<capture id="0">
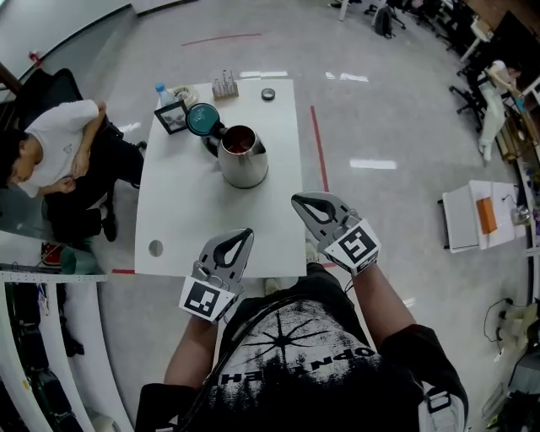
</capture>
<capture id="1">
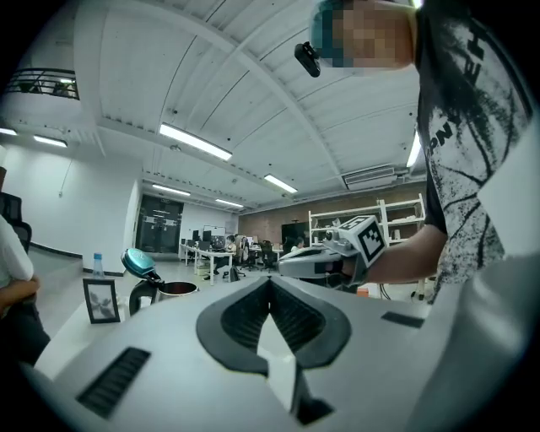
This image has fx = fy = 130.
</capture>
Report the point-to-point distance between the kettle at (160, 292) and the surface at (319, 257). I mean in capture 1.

1.1 feet

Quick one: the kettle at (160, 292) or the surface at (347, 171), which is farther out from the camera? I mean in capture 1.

the surface at (347, 171)

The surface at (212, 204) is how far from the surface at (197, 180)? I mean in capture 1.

4.5 feet

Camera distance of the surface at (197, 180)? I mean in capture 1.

12.2 feet

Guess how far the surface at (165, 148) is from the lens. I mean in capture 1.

6.2 feet

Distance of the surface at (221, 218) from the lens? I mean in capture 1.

16.9 feet

